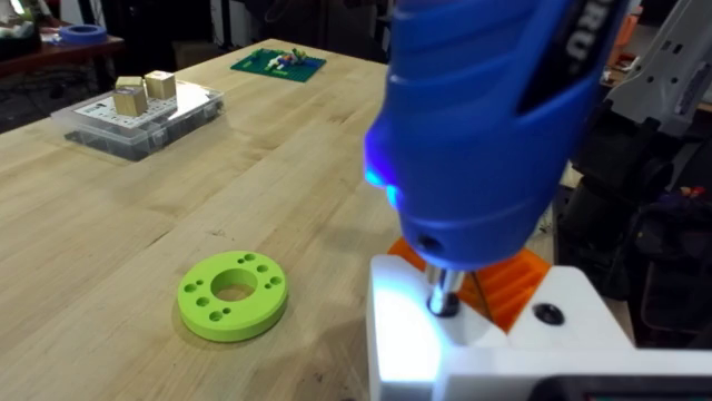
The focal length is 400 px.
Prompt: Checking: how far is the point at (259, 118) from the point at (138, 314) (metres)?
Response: roughly 0.394 metres

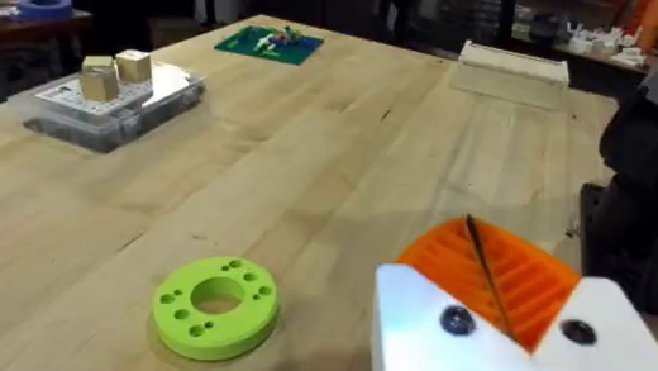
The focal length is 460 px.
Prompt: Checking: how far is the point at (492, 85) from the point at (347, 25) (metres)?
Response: roughly 1.346 metres

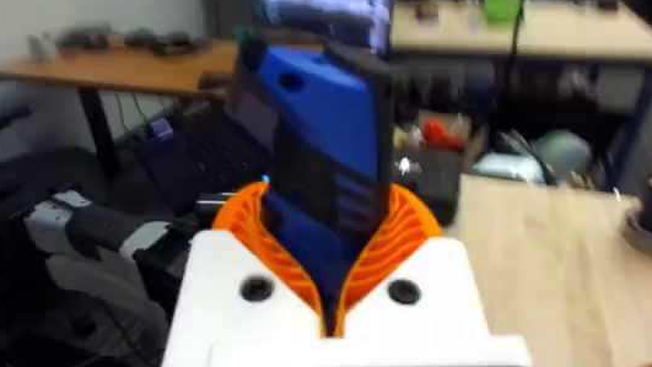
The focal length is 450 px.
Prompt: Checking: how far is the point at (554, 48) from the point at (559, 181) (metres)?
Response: roughly 1.184 metres

